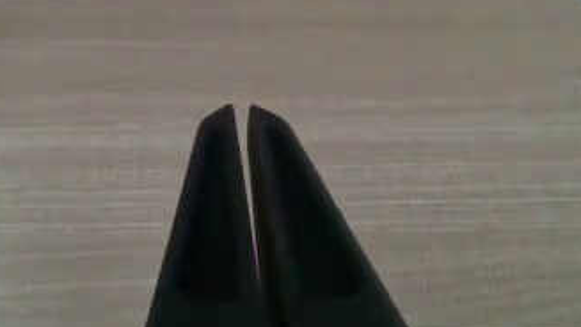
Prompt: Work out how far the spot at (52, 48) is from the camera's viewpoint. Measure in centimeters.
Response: About 39.9cm from the camera.

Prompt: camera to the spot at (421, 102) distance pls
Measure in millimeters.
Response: Roughly 422mm from the viewpoint.

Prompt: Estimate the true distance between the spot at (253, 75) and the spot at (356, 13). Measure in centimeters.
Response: Approximately 10.5cm.

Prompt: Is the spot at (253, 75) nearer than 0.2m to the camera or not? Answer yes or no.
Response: No

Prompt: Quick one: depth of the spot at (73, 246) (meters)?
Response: 0.326m or so.

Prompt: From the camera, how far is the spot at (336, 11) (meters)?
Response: I'd say 0.459m.

